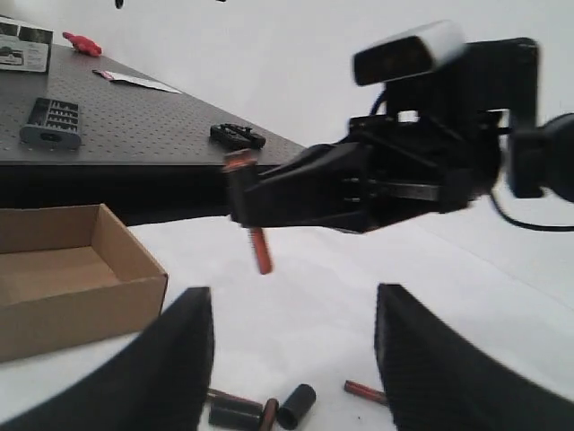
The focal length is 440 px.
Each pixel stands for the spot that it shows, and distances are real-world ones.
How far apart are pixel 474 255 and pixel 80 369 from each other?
67.1 centimetres

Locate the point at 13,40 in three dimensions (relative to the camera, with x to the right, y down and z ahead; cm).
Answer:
(-55.9, -31.7, 91.0)

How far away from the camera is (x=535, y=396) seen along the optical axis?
6.7 centimetres

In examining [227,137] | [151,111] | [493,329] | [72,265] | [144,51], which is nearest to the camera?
[72,265]

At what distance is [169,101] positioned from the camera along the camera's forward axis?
1110mm

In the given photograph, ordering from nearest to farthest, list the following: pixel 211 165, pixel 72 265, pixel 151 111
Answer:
pixel 72 265 < pixel 211 165 < pixel 151 111

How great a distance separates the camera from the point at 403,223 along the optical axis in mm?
861

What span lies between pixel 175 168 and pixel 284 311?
0.29 m

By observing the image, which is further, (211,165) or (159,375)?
(211,165)

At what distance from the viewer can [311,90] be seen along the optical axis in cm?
101.2

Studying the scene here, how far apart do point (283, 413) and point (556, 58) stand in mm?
660

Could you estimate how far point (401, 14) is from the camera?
0.84m

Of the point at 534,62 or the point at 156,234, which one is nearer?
the point at 534,62

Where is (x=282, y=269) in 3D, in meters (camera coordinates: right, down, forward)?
(-0.006, 0.091, 0.550)

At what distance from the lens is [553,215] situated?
700 millimetres

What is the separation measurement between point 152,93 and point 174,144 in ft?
1.58

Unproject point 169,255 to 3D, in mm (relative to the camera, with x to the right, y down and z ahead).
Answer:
(-136, 68, 508)

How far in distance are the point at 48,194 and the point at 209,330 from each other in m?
0.49

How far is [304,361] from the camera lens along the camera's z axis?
0.40 meters

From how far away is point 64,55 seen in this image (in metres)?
1.39

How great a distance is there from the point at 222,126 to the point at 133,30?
0.87 meters

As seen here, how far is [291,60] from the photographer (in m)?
1.04

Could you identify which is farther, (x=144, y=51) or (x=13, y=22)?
(x=144, y=51)
